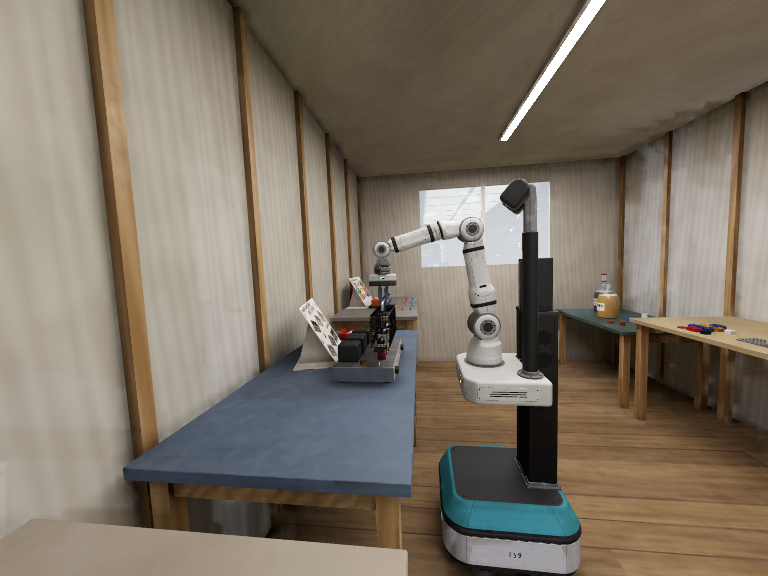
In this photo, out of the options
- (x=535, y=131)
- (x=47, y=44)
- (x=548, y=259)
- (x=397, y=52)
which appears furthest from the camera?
(x=535, y=131)

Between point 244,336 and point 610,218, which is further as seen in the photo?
point 610,218

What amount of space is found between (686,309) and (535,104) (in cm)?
210.9

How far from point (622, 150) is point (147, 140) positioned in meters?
3.85

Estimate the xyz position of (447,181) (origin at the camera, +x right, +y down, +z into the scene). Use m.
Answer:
(0.734, -1.231, 3.361)

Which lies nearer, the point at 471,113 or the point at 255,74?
the point at 255,74

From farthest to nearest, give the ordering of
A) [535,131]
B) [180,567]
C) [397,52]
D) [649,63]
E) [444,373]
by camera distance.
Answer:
[444,373]
[535,131]
[649,63]
[397,52]
[180,567]

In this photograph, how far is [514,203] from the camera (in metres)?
0.97

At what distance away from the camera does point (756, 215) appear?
1.90 meters

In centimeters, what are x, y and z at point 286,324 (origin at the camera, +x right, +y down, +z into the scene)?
(-52.3, 19.6, 155.8)

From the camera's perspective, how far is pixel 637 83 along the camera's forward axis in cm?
179.7

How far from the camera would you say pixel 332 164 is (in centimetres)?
248.9

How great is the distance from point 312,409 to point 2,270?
28.09 inches

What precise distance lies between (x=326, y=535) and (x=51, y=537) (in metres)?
1.12

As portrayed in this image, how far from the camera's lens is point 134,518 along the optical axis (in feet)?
2.36

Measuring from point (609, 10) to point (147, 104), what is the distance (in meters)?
1.82

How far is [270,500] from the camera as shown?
0.66 m

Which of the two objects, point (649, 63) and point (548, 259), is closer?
point (548, 259)

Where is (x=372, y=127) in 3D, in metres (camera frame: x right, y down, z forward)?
(-0.088, -1.234, 2.235)

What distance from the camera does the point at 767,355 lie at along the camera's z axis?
1.28 meters

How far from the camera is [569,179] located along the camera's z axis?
10.503ft

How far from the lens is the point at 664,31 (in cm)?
138.6

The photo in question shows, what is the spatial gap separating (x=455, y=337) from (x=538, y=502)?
7.935 ft
